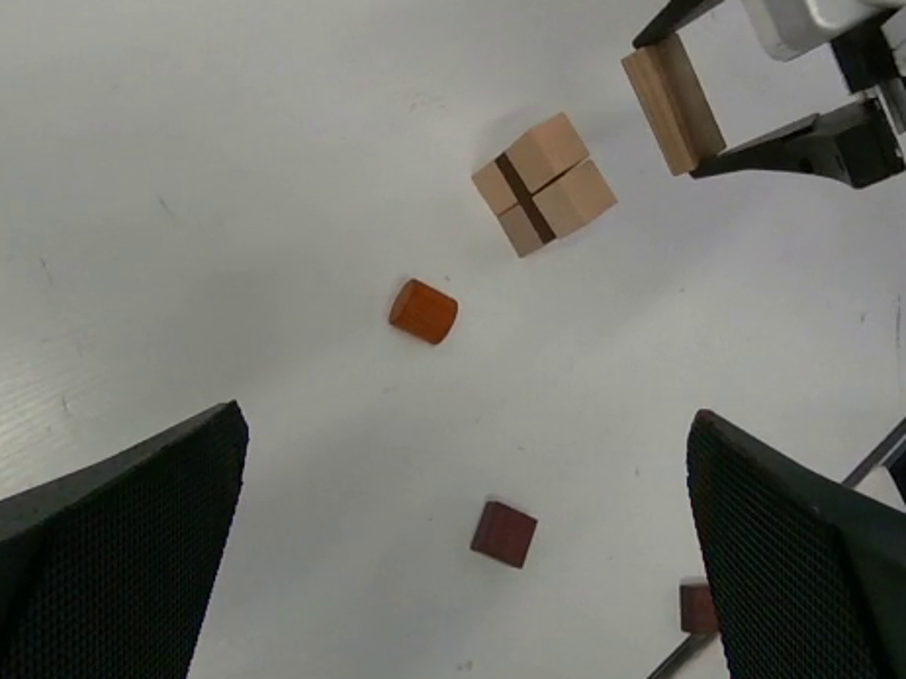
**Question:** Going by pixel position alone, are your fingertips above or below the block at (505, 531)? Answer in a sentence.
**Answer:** In the shot, the fingertips are above the block at (505, 531).

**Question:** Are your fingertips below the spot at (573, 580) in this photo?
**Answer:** No.

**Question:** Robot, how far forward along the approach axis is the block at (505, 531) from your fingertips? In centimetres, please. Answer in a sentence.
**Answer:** Moving straight along its axis, the tool tip reaches the level of the block at (505, 531) after 11.1 centimetres.

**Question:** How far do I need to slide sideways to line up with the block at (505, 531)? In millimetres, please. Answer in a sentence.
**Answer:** The lateral shift required before the jaws line up with the block at (505, 531) is 12 millimetres to the right.

